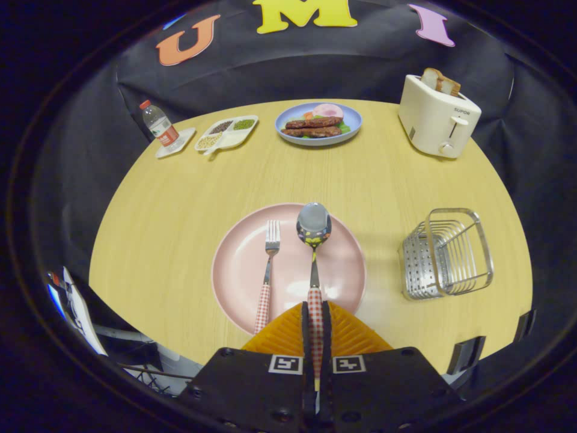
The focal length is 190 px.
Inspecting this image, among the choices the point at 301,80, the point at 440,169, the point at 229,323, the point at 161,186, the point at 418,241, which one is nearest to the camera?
the point at 418,241

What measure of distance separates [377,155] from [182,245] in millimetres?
417

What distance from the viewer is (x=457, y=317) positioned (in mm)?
147

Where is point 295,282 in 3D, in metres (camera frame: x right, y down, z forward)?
(0.007, 0.095, 0.232)

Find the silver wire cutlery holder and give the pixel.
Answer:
(446, 254)

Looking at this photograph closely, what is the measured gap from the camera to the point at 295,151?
38.4 centimetres

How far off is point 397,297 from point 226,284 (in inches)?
8.80

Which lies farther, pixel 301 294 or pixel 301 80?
pixel 301 80

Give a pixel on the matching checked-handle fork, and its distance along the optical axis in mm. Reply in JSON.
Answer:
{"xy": [267, 273], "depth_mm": 240}

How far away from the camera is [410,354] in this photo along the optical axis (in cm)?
4.8

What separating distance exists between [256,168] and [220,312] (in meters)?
0.301

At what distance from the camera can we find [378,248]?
0.785 feet

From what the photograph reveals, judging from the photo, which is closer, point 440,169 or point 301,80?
point 440,169

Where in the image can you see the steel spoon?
(314,240)

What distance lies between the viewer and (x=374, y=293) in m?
0.206

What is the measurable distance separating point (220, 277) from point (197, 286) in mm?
62

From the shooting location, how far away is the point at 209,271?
26.6 cm

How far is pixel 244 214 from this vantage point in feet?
1.032

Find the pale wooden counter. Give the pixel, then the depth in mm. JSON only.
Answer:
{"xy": [169, 198], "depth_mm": 383}

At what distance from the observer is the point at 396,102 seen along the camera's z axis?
1.696 ft

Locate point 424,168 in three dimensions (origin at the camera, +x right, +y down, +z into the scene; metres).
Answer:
(0.266, -0.115, 0.305)

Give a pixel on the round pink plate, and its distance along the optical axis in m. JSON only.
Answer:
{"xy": [241, 264], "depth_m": 0.256}
